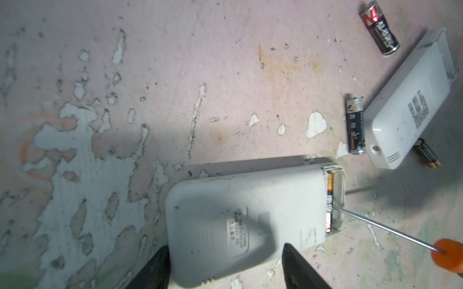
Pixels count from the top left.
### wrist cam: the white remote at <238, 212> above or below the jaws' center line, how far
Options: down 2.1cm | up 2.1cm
up 2.1cm

